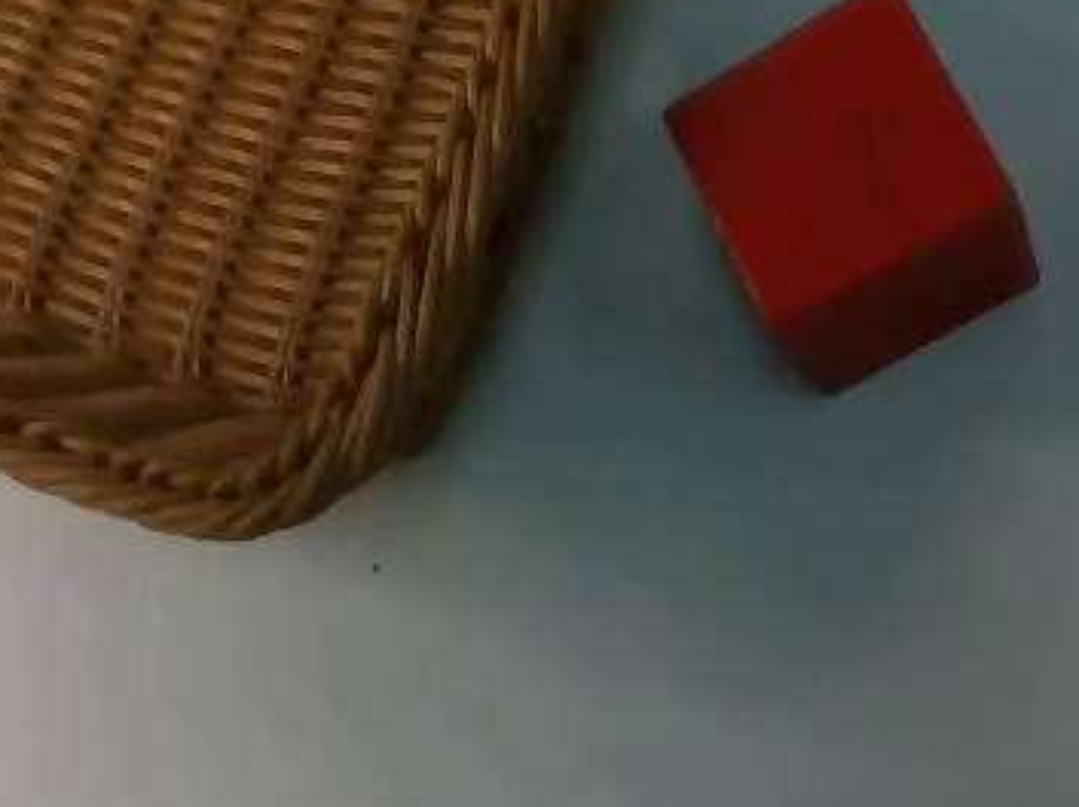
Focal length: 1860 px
Query: Exceeds 21 mm in width: the cube?
Result: Yes
